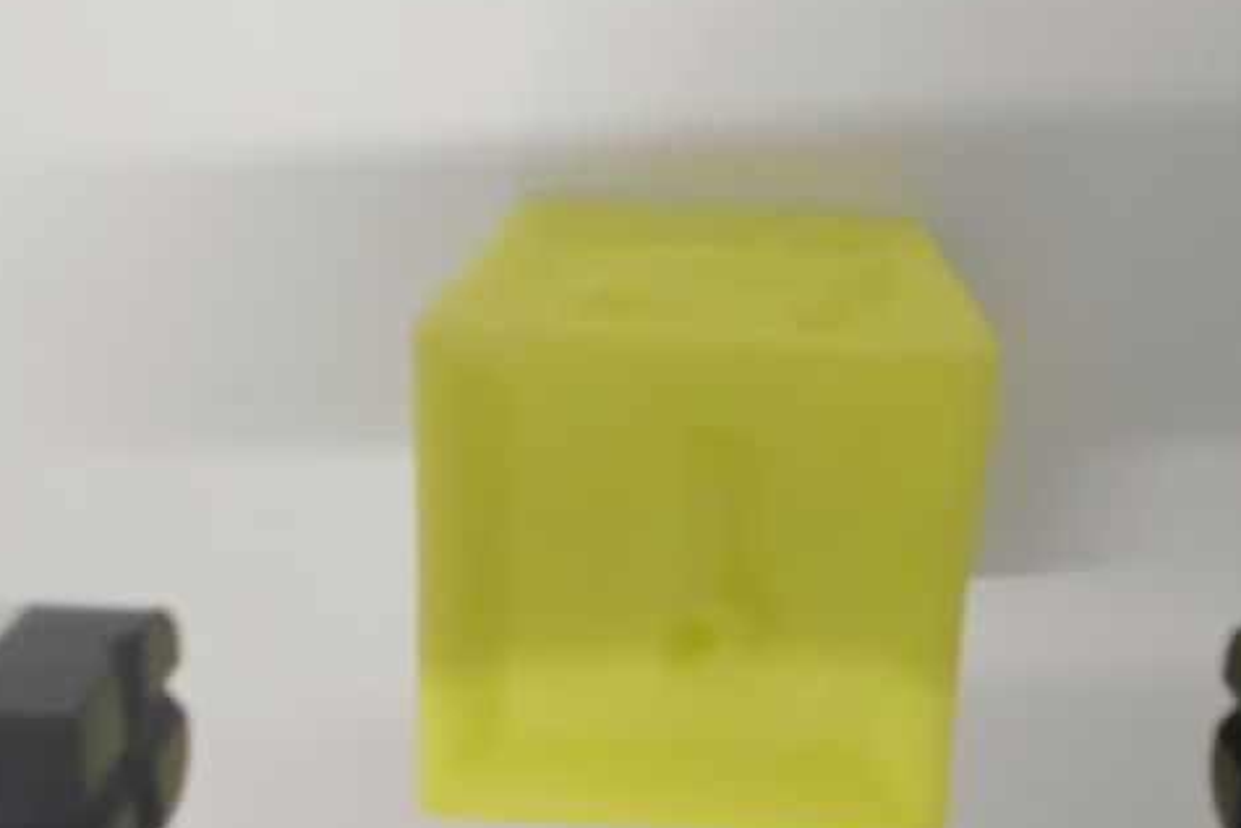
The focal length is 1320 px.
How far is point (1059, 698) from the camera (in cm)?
18.9
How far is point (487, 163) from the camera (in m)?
0.169
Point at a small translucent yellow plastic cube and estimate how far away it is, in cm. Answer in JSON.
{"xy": [701, 437], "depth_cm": 12.4}
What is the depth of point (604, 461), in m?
0.125
